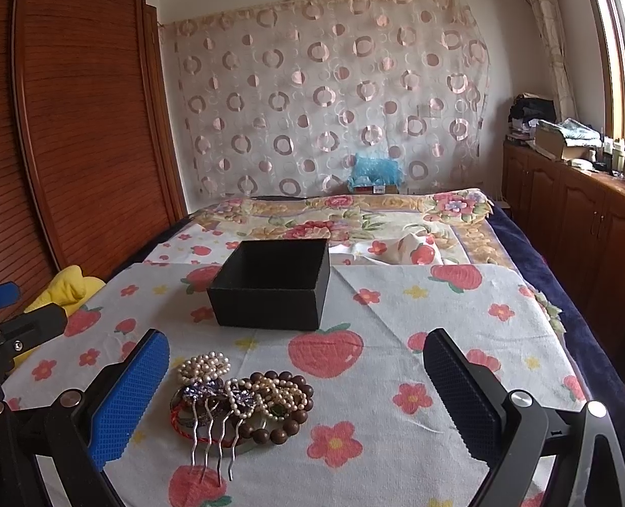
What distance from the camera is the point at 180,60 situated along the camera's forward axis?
187.6 cm

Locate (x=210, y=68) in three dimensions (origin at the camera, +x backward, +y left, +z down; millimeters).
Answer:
(-1897, 733, -1348)

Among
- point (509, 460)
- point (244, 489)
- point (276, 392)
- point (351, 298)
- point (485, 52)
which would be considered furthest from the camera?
point (485, 52)

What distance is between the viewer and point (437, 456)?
0.19m

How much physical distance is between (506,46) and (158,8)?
8.670ft

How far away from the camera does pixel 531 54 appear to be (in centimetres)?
148.3

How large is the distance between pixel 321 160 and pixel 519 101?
4.921 feet

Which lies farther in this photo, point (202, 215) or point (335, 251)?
point (202, 215)

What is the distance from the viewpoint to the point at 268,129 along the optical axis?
2077 mm

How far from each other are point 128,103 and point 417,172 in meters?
1.82

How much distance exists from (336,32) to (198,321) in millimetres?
2066

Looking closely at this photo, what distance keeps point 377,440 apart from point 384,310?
174 mm

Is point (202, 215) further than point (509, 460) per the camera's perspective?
Yes

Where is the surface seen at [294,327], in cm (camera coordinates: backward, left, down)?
(-34.7, 2.0, 8.4)

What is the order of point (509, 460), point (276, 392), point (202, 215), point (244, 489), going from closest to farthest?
1. point (509, 460)
2. point (244, 489)
3. point (276, 392)
4. point (202, 215)

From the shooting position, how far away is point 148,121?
3.896 ft

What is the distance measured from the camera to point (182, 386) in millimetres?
271

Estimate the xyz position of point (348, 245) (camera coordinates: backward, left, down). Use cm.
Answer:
(-110.5, -13.0, -2.8)

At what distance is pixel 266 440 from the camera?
21.0 centimetres

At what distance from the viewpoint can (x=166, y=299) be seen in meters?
0.43

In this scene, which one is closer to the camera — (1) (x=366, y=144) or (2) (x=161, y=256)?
(2) (x=161, y=256)

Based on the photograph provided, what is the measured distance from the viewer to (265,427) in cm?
23.1

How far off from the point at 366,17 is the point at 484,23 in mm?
855
